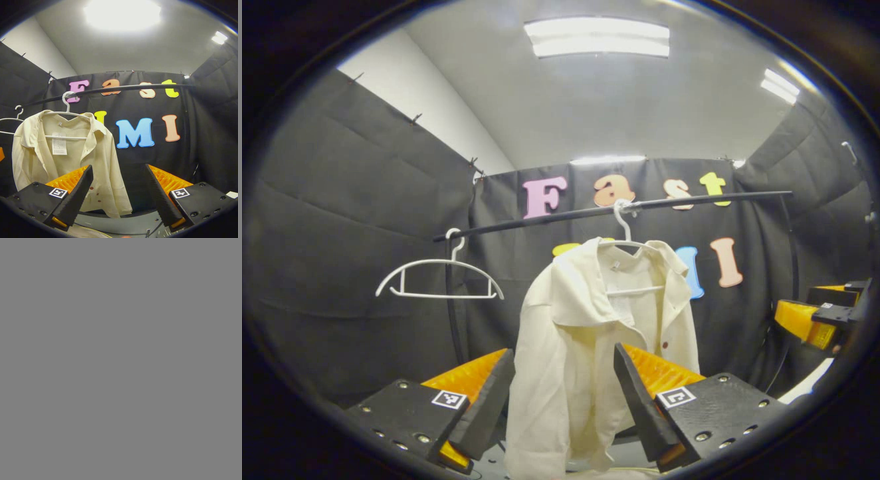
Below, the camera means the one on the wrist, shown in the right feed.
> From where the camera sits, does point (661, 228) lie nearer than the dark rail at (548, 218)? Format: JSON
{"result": false}
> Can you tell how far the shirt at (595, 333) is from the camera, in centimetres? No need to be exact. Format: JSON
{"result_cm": 30}
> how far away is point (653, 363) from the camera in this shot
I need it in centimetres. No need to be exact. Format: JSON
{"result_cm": 10}
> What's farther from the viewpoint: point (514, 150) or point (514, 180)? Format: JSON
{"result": "point (514, 150)"}
